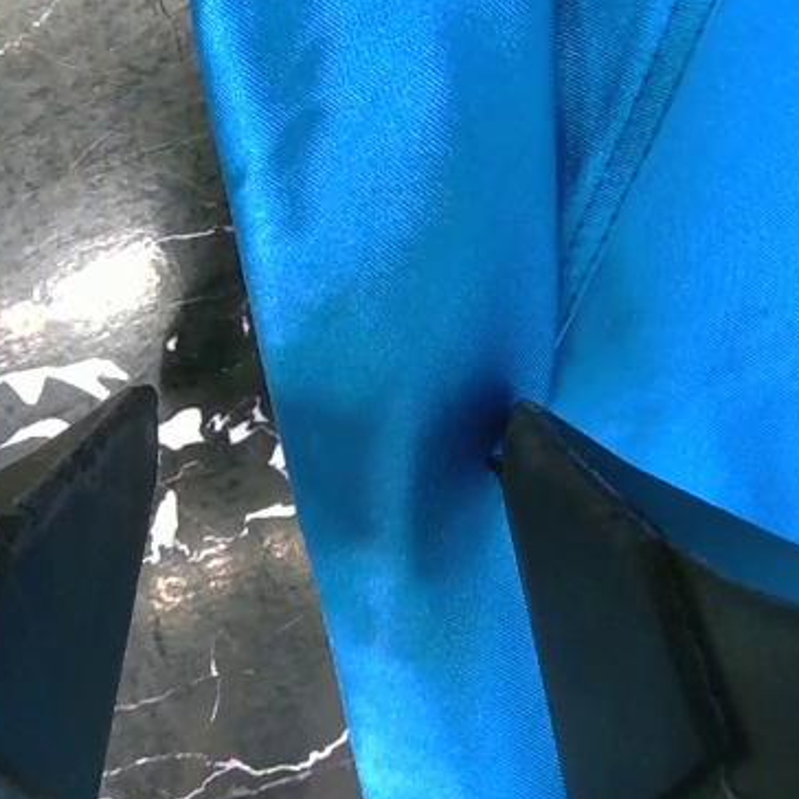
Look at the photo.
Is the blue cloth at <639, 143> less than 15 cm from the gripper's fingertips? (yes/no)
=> yes
